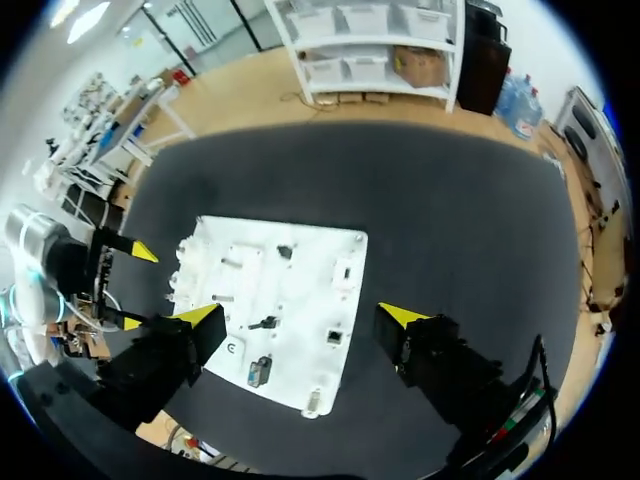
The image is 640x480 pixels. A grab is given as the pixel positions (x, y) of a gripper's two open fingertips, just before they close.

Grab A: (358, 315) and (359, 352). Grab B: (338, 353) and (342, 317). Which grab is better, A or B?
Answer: B

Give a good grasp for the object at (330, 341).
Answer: [[320, 334], [354, 336]]

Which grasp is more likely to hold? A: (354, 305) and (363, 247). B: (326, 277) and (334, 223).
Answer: A

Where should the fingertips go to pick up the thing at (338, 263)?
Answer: [[327, 271], [370, 277]]

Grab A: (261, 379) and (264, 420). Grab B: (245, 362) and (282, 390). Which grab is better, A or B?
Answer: B

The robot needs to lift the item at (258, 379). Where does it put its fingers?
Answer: [[264, 346], [266, 393]]

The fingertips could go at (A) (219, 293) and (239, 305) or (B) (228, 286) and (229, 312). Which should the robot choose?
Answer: B

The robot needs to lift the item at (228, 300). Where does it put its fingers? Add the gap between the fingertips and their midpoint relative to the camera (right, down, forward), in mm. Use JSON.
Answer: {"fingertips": [[228, 310], [229, 289]], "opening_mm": 31, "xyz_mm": [-116, 95, 283]}

